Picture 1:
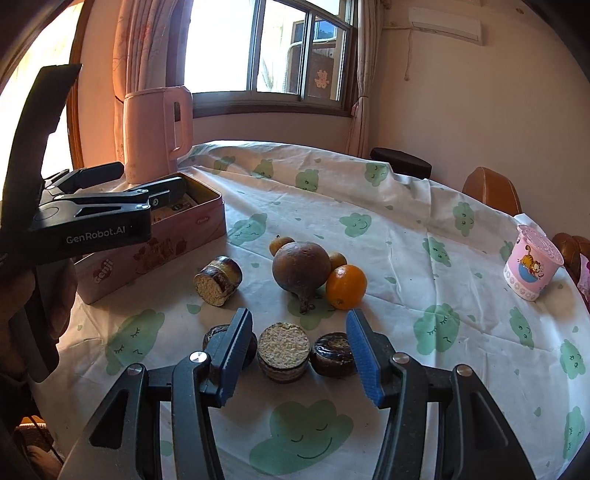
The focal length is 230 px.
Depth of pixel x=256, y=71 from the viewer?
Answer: 112.2 centimeters.
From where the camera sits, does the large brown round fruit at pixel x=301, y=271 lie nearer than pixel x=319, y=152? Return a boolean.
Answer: True
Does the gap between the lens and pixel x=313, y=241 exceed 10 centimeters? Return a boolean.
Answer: True
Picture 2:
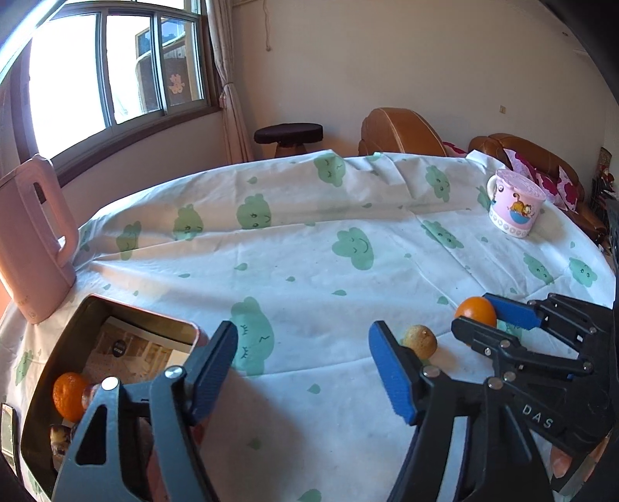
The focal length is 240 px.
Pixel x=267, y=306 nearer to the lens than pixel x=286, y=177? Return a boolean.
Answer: True
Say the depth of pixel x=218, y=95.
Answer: 163.7 centimeters.
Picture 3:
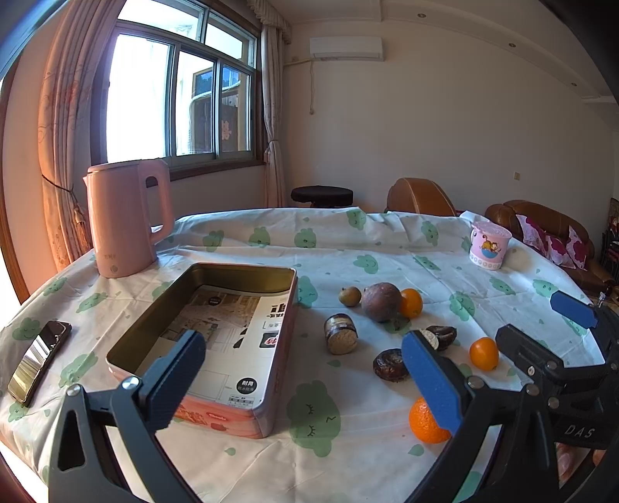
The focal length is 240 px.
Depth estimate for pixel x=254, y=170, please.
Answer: 212.5 centimeters.
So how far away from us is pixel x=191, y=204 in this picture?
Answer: 141.8 centimeters.
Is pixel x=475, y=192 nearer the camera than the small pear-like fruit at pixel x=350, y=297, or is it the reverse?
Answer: The small pear-like fruit at pixel x=350, y=297.
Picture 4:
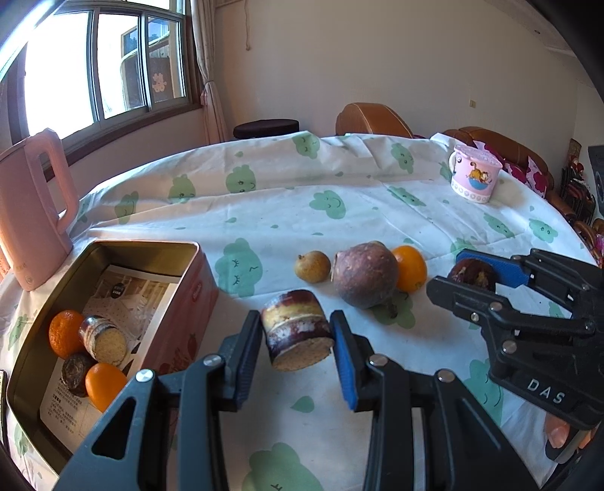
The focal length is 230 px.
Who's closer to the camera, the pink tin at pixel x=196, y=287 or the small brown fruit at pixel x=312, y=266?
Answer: The pink tin.
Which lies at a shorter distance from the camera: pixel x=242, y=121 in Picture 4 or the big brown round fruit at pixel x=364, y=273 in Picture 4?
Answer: The big brown round fruit at pixel x=364, y=273 in Picture 4.
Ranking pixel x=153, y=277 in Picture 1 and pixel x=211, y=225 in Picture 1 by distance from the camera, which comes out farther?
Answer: Pixel x=211, y=225 in Picture 1.
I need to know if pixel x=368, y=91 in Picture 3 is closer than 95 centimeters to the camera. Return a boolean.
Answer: False
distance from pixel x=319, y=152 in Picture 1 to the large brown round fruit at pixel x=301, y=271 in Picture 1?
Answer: 31.0 centimeters.
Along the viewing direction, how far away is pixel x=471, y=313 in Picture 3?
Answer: 26.5 centimeters.
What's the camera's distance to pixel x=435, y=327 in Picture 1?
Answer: 16.7 centimeters.
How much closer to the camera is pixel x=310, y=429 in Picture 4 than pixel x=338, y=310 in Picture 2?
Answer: 9.0 centimeters.
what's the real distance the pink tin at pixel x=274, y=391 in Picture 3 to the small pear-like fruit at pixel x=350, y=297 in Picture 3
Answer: 16.6 centimeters.
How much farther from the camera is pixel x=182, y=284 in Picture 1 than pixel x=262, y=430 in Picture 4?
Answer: 8.9 centimeters.
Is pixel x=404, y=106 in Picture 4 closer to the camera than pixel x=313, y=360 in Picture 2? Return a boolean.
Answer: False
